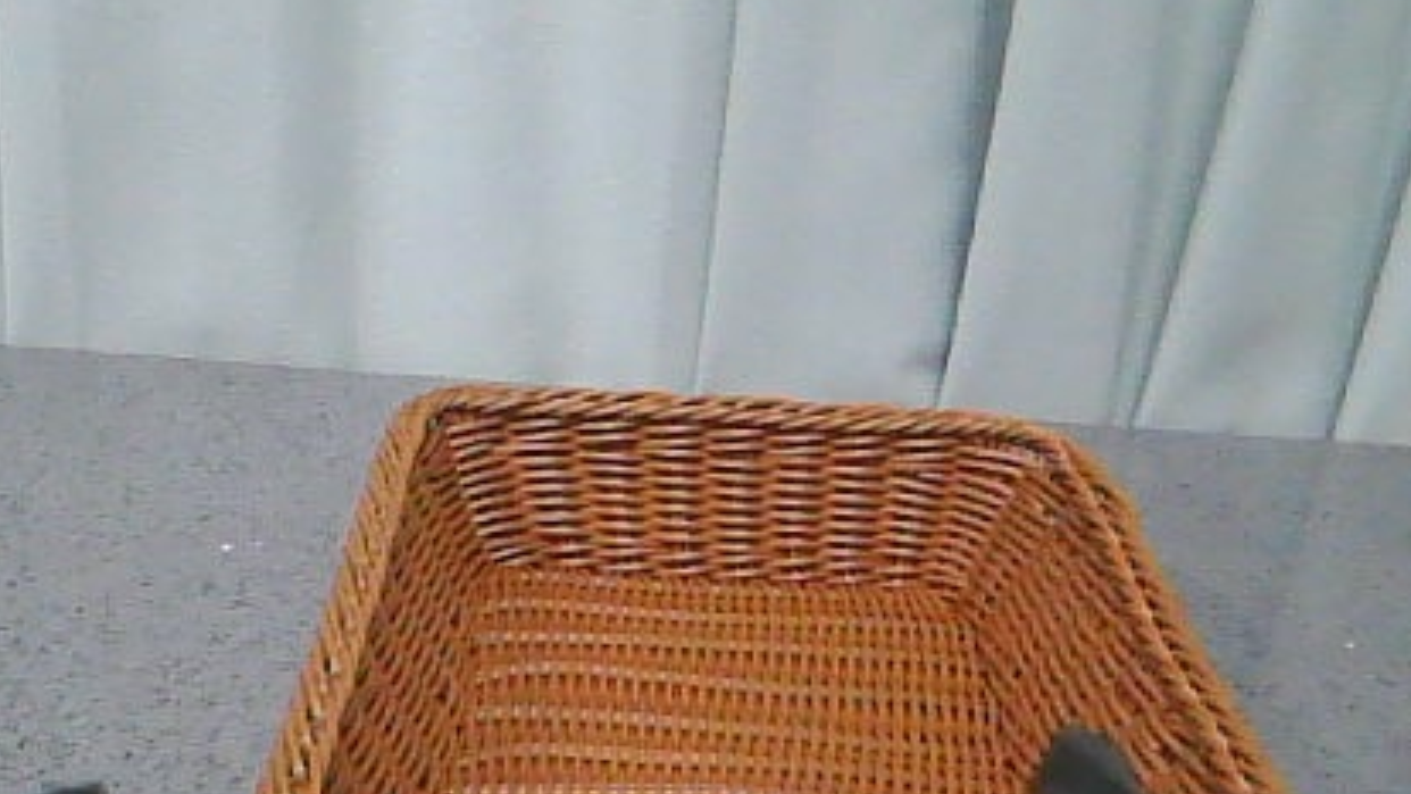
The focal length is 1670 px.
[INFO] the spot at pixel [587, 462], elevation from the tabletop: 4.7 centimetres.
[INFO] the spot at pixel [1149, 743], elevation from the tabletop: 5.1 centimetres.
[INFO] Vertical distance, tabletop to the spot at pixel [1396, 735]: 0.0 centimetres.
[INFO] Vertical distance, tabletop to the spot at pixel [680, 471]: 4.7 centimetres.
